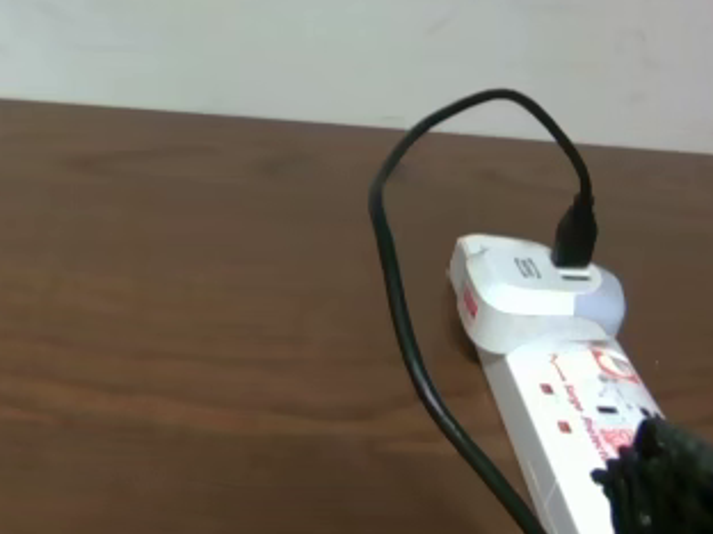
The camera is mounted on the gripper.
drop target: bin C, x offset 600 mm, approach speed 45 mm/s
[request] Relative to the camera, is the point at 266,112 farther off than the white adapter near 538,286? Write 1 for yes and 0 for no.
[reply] 1
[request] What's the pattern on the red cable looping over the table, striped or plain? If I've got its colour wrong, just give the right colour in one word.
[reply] Black
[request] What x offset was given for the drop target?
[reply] 600 mm
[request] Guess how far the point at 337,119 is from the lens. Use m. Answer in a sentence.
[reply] The camera sees the point at 337,119 at a depth of 0.610 meters.
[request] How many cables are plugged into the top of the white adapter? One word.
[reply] One
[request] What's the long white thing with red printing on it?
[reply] It looks like a power strip.
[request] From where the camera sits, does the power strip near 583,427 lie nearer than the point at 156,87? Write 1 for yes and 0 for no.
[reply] 1
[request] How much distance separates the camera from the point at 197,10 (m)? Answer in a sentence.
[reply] In this image, the depth of the point at 197,10 is roughly 0.548 meters.
